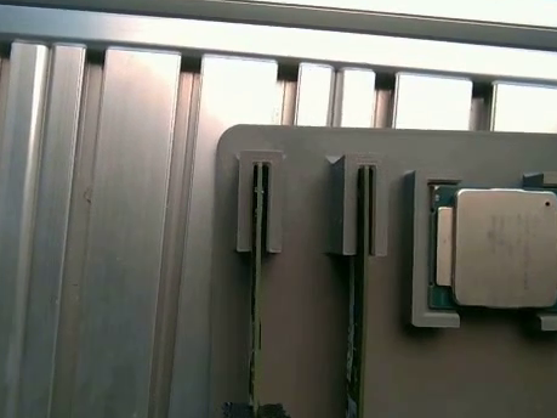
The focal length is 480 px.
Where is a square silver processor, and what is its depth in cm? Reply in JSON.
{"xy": [506, 227], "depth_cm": 17.2}
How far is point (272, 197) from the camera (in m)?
0.17
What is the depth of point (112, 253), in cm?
19.4
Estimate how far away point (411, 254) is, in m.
0.18
